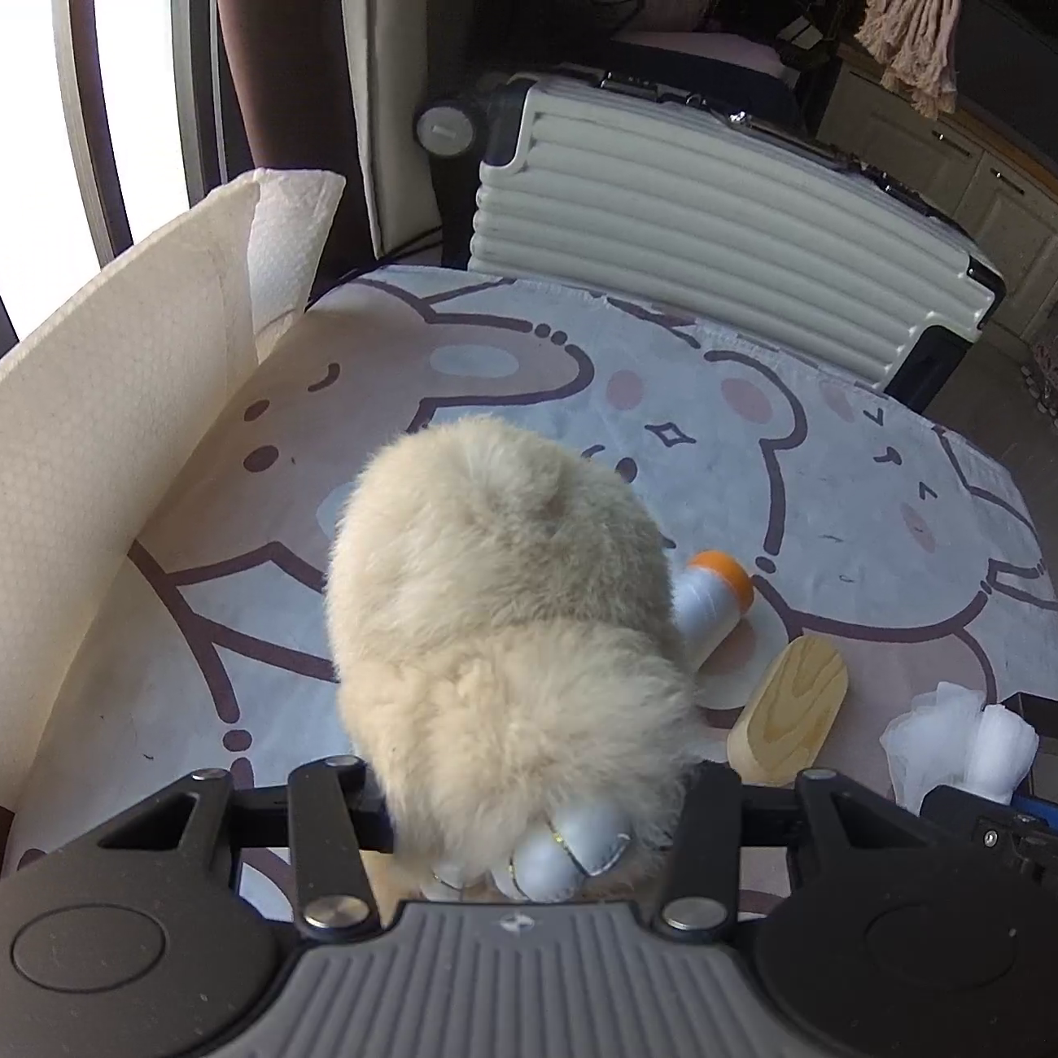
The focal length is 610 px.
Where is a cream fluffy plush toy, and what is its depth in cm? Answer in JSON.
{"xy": [509, 655], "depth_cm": 10.1}
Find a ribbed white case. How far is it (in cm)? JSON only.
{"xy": [663, 203], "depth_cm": 40.7}
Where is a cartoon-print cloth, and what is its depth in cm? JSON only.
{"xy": [885, 538], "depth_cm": 39.8}
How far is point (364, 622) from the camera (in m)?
0.110
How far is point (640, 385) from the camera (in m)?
0.440
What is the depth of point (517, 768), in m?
0.092
